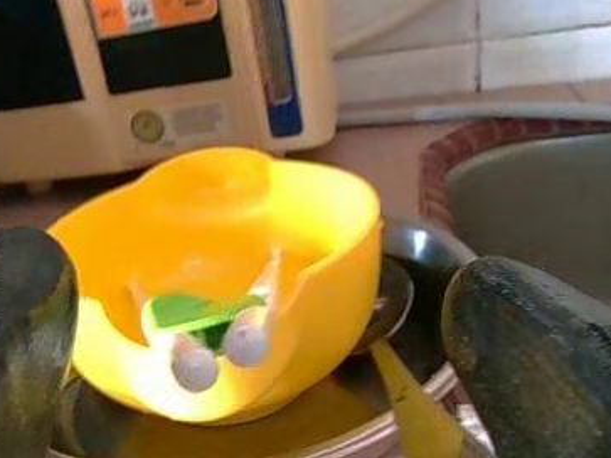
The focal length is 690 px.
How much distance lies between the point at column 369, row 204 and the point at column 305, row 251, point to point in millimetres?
45 mm
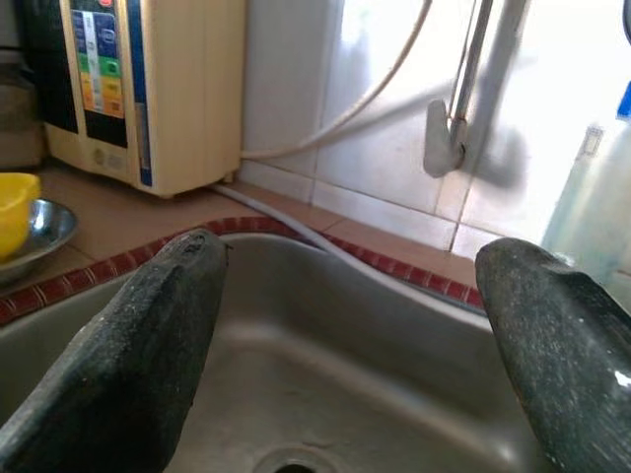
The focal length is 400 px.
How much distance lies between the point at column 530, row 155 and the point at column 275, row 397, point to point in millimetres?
363 mm
